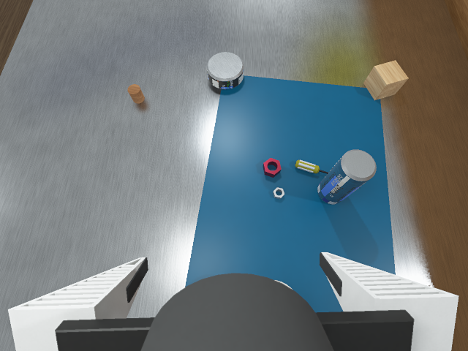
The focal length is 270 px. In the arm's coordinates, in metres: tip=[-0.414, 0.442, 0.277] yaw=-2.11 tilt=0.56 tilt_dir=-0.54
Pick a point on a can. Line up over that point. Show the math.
Can: pixel (346, 176)
Spot straight below the gripper: (234, 275)
Error right in the image: about 0.174 m
Error up in the image: about 0.132 m
Image right, in the arm's axes = (cos(yaw), sin(yaw)) = (cos(-2.11), sin(-2.11)) = (-0.513, -0.858)
Image up, in the arm's axes = (-sin(yaw), cos(yaw)) = (0.858, -0.513)
Move = error right * image right + error up * image up = 0.174 * (-0.513, -0.858) + 0.132 * (0.858, -0.513) = (0.024, -0.217) m
Target = tip + move = (-0.414, 0.442) + (0.024, -0.217) = (-0.390, 0.225) m
Distance to move = sqrt(0.024^2 + (-0.217)^2) = 0.218 m
Lined up already (within 0.02 m)? 0.218 >= 0.02, so no
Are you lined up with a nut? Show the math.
Nut: pixel (279, 190)
Spot straight below the gripper: (234, 275)
Error right in the image: about 0.093 m
Error up in the image: about 0.154 m
Image right, in the arm's axes = (cos(yaw), sin(yaw)) = (cos(-2.11), sin(-2.11)) = (-0.513, -0.858)
Image up, in the arm's axes = (-sin(yaw), cos(yaw)) = (0.858, -0.513)
Move = error right * image right + error up * image up = 0.093 * (-0.513, -0.858) + 0.154 * (0.858, -0.513) = (0.084, -0.159) m
Target = tip + move = (-0.414, 0.442) + (0.084, -0.159) = (-0.330, 0.283) m
Distance to move = sqrt(0.084^2 + (-0.159)^2) = 0.180 m
Lined up (within 0.02 m)? 0.180 >= 0.02, so no
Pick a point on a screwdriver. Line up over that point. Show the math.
Screwdriver: pixel (308, 167)
Spot straight below the gripper: (234, 275)
Error right in the image: about 0.153 m
Error up in the image: about 0.196 m
Image right, in the arm's axes = (cos(yaw), sin(yaw)) = (cos(-2.11), sin(-2.11)) = (-0.513, -0.858)
Image up, in the arm's axes = (-sin(yaw), cos(yaw)) = (0.858, -0.513)
Move = error right * image right + error up * image up = 0.153 * (-0.513, -0.858) + 0.196 * (0.858, -0.513) = (0.090, -0.232) m
Target = tip + move = (-0.414, 0.442) + (0.090, -0.232) = (-0.324, 0.210) m
Distance to move = sqrt(0.090^2 + (-0.232)^2) = 0.249 m
Lined up already (within 0.02 m)? 0.249 >= 0.02, so no
